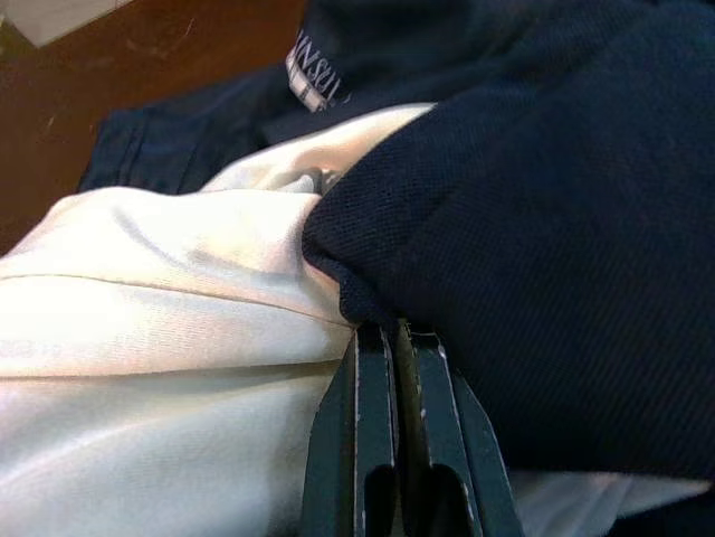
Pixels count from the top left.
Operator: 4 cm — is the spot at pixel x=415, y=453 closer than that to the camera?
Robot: Nope
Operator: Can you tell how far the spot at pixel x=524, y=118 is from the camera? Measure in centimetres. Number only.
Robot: 10.0
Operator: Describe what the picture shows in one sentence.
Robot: A dark gripper pinches navy fabric with white or cream fabric beside it, above a brown surface.
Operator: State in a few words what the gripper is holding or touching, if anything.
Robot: Dark navy fabric
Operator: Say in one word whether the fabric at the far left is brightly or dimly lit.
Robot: Brightly
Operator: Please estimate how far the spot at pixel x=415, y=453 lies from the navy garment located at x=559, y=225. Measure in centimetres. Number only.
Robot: 4.8
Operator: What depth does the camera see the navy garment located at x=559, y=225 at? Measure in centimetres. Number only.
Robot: 8.4
